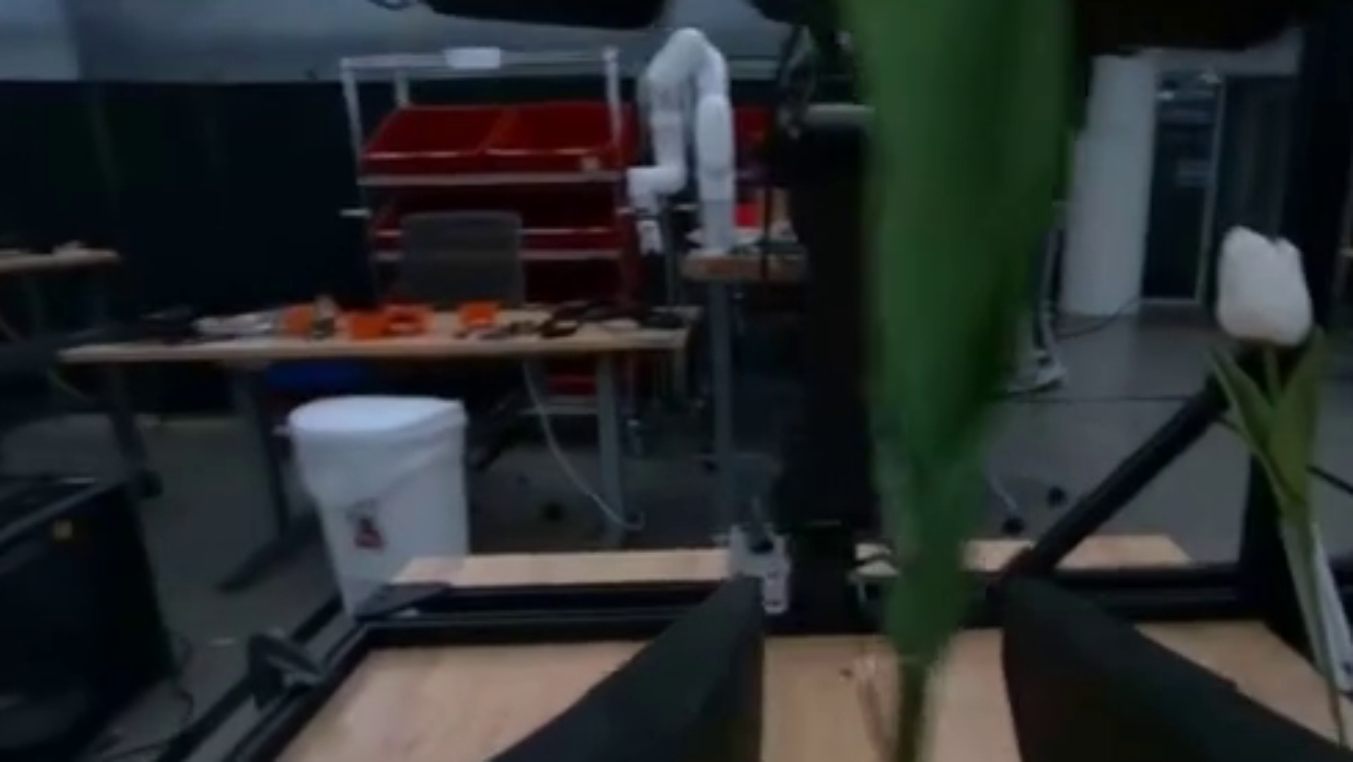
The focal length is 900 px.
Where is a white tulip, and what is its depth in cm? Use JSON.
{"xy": [1260, 307], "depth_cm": 34.9}
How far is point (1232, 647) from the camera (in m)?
0.704
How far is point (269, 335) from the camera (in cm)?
288.7
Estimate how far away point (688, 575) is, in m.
0.815
